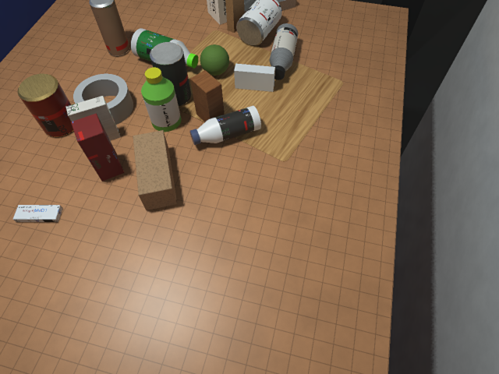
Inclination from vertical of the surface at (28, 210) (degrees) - 90 deg
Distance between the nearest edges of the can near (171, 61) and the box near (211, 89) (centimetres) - 4 cm
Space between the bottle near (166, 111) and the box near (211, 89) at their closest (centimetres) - 3 cm
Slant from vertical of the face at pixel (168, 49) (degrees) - 90 deg
